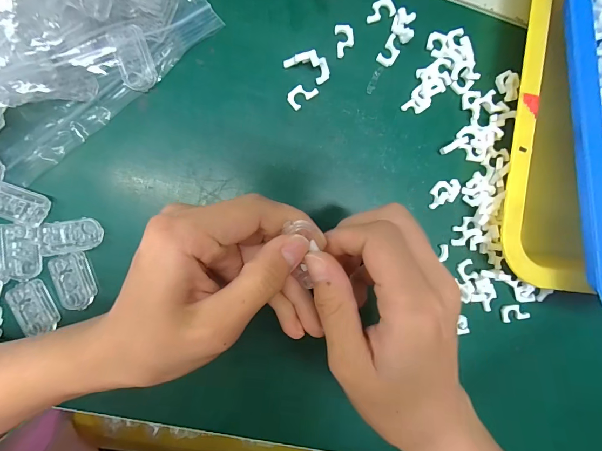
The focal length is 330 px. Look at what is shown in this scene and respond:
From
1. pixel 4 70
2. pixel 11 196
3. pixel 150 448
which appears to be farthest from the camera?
pixel 150 448

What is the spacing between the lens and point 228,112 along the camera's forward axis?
8.84 inches

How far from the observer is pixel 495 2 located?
0.816 feet

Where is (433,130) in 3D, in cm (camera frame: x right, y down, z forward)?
(10.0, -7.1, 24.6)

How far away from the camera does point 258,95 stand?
227mm

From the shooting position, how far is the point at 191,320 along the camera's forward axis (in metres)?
0.13

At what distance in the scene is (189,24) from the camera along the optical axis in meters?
0.22

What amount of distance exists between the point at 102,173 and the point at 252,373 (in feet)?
0.58

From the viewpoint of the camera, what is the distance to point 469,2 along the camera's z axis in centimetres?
24.6

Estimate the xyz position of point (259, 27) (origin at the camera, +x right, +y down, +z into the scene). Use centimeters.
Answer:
(-2.9, -13.8, 22.8)

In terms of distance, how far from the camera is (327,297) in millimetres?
148

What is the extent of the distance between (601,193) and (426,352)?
0.17 m

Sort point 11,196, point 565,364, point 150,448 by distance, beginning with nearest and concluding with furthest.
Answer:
point 11,196 → point 565,364 → point 150,448

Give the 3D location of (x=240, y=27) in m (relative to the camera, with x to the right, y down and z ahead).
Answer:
(-0.042, -0.137, 0.226)

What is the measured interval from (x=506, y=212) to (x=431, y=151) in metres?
0.07

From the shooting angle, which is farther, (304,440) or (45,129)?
(304,440)

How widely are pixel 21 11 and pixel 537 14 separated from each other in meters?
0.30

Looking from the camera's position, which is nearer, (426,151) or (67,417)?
(426,151)

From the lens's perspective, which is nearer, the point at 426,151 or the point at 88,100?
the point at 88,100

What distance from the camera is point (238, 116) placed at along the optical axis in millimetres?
226

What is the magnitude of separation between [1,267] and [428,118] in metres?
0.31

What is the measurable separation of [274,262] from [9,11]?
17.6 cm

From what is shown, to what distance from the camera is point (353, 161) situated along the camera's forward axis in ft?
0.79
